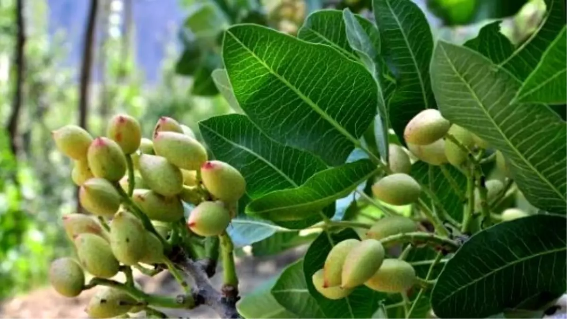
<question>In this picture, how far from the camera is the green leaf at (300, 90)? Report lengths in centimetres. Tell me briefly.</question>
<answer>Depth: 44.7 centimetres.</answer>
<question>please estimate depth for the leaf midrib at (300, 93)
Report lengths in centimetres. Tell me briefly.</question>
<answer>Close to 44.8 centimetres.</answer>
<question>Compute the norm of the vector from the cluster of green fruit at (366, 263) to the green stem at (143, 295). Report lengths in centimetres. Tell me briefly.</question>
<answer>Roughly 9.3 centimetres.</answer>
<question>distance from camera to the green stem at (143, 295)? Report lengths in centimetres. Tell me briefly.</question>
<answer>Maybe 45.6 centimetres.</answer>
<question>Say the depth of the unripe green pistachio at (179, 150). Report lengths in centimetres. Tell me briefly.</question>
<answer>Somewhere near 44.5 centimetres.</answer>
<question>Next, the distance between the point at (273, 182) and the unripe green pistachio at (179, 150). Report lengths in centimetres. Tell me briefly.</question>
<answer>About 5.1 centimetres, straight-line.</answer>
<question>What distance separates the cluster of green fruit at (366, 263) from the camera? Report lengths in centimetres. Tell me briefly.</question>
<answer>41.9 centimetres.</answer>
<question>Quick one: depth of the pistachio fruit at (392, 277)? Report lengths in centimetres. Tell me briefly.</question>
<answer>Roughly 43.3 centimetres.</answer>
